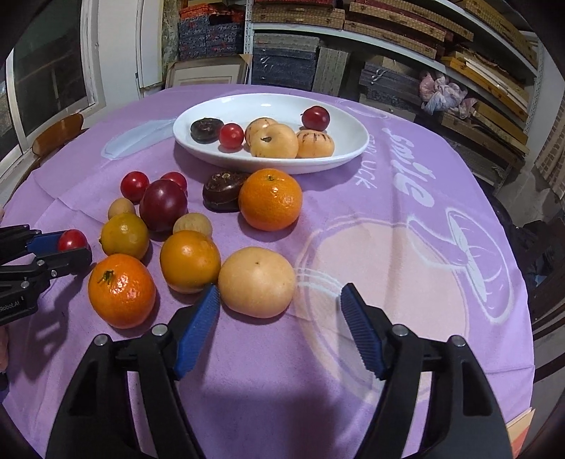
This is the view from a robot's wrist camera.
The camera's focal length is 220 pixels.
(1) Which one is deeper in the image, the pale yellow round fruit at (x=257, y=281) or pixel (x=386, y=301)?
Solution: pixel (x=386, y=301)
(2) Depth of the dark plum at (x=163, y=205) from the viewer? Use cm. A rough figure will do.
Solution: 14
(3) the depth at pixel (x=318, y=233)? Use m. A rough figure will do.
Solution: 0.16
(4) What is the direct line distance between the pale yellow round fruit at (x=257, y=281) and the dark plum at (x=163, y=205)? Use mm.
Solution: 90
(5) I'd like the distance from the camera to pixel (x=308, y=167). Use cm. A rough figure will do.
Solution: 19
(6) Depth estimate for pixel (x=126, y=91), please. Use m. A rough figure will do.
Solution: 0.92
